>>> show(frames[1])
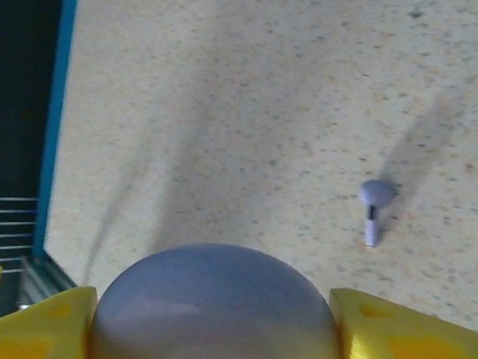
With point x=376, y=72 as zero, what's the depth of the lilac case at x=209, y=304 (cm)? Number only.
-15.2
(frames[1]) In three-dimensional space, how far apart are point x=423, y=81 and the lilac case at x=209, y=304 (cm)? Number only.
17.6
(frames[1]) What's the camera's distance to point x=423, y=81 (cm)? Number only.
20.8
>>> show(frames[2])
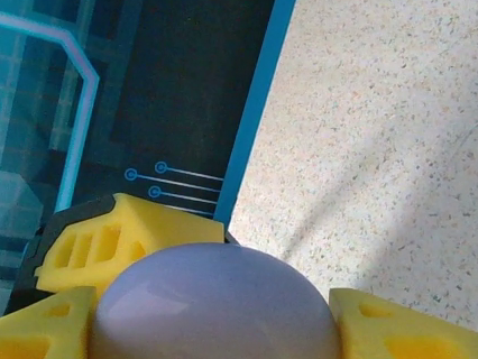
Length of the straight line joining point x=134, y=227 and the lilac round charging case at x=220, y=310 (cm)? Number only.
4.3
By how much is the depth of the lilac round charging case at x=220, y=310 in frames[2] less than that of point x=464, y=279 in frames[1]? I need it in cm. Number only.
12.1
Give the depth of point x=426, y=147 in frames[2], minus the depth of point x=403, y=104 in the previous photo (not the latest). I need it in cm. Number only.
10.2
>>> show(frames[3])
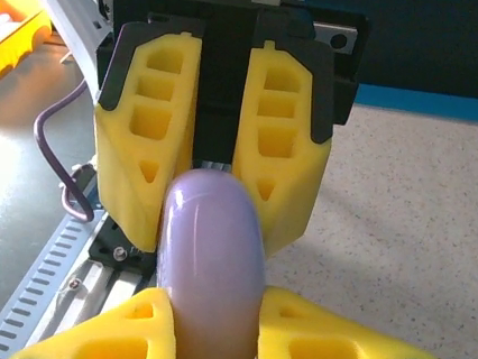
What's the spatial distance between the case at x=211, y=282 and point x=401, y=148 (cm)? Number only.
53.6
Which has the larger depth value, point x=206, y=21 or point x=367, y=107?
point x=367, y=107
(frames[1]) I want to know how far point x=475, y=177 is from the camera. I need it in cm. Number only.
19.1
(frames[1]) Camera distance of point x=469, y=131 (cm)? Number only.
19.3
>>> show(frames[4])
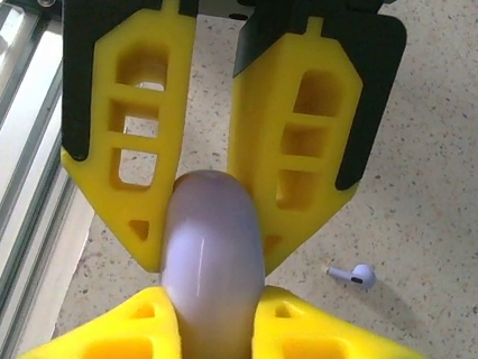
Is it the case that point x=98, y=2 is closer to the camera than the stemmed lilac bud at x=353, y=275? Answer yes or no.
Yes
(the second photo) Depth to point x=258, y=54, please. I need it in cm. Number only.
62.3
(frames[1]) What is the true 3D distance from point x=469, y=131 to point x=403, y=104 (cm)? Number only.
3.3
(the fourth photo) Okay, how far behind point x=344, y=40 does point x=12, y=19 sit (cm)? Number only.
22.2
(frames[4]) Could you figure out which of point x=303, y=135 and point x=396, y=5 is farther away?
point x=396, y=5
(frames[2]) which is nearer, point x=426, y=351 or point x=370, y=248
point x=426, y=351
